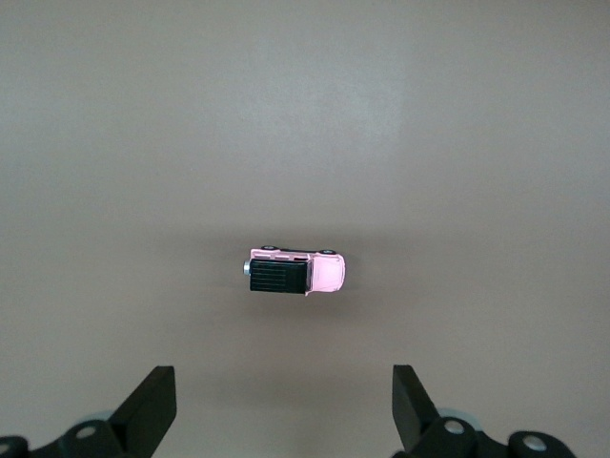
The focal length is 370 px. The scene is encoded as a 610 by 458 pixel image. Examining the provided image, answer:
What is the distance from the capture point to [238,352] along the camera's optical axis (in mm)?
536

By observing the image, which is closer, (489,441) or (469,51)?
(489,441)

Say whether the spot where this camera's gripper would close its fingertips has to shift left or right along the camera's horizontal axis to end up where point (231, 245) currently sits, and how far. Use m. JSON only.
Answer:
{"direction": "left", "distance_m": 0.096}

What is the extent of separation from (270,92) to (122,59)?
19.5 cm

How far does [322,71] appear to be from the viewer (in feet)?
1.545

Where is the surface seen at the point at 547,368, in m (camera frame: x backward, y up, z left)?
(-0.534, -0.198, -0.349)

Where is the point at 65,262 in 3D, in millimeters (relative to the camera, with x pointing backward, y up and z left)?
(-518, -42, 343)

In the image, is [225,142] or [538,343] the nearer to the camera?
[225,142]

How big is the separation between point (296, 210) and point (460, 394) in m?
0.363

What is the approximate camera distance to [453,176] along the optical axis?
490 mm

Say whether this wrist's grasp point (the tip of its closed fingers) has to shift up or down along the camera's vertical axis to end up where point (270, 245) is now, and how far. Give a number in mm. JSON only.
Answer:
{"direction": "up", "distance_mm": 45}

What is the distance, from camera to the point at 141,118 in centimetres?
48.4

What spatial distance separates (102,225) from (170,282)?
12.1cm

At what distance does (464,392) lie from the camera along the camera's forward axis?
1.775ft

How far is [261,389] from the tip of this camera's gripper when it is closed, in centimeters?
42.1

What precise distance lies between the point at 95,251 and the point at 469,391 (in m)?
0.575

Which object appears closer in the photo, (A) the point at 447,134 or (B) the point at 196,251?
(A) the point at 447,134

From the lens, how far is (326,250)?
1.654ft

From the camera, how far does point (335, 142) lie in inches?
19.12

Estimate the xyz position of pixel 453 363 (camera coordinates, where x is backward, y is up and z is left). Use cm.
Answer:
(-53.4, -18.9, -21.1)

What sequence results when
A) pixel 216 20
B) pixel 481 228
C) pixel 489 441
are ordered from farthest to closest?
1. pixel 481 228
2. pixel 216 20
3. pixel 489 441

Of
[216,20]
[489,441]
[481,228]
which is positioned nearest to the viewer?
[489,441]

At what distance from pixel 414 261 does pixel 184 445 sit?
0.442 metres

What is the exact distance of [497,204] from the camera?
0.496m

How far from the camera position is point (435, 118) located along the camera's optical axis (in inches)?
18.84

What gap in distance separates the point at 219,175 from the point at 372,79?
234 millimetres

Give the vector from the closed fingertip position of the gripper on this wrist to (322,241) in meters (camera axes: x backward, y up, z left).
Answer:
(-0.344, 0.050, -0.030)
